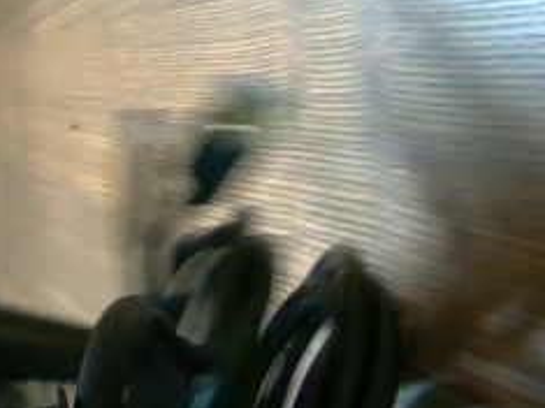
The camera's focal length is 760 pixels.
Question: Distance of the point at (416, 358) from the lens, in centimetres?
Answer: Approximately 21.4 cm.

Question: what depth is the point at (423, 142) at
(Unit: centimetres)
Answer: Maybe 20.2 cm.

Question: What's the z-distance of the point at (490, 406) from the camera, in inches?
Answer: Close to 7.6 in.

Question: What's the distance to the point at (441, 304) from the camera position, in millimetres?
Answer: Roughly 203 mm from the viewpoint.

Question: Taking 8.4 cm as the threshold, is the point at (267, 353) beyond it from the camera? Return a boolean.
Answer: True

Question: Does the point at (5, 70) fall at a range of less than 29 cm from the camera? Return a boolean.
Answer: False

